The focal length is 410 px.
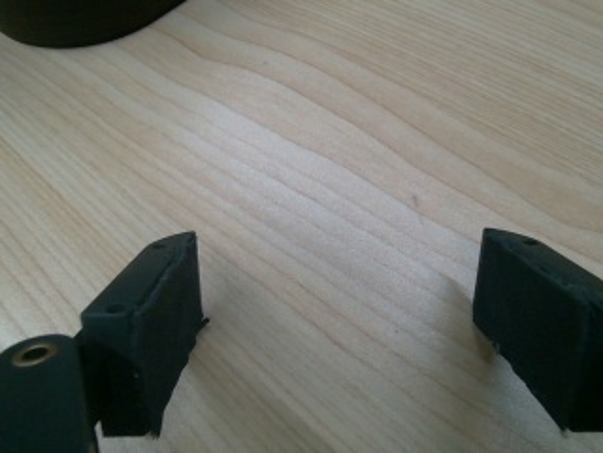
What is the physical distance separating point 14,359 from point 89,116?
0.336 feet

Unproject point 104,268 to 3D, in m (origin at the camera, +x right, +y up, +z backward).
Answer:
(-0.054, -0.012, -0.112)

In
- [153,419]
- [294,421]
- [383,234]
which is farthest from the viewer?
[383,234]

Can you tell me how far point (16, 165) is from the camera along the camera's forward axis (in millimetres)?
129

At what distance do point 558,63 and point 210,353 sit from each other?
0.156 meters

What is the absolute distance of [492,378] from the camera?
9.7 centimetres

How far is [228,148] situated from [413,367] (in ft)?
0.276

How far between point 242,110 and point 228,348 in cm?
7.9

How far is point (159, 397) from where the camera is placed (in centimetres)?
6.9

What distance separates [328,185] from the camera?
12.4 cm

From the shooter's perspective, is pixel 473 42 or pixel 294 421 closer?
pixel 294 421

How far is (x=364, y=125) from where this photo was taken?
5.33 inches

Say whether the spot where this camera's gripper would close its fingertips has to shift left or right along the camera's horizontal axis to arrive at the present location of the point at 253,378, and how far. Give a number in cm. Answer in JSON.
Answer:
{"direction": "left", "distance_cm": 2.1}

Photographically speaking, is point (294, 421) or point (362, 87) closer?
point (294, 421)

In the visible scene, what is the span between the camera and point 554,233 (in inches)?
4.55

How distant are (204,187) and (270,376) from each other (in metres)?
0.058

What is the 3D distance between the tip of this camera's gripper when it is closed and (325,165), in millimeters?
32

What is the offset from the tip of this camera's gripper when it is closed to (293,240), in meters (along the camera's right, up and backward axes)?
(-0.011, 0.005, -0.003)

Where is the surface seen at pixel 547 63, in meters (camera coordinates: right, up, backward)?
(0.090, 0.060, -0.149)

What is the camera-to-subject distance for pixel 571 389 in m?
0.065

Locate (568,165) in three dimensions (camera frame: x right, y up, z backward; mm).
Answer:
(83, 19, -127)

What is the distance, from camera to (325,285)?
0.356ft

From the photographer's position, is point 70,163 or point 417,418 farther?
point 70,163

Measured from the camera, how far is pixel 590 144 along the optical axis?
0.429ft

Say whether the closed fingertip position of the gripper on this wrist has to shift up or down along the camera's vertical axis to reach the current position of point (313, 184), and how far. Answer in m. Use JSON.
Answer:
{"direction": "up", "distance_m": 0.021}

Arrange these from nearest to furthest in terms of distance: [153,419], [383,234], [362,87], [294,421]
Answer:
[153,419], [294,421], [383,234], [362,87]

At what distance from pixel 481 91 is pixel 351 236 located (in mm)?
75
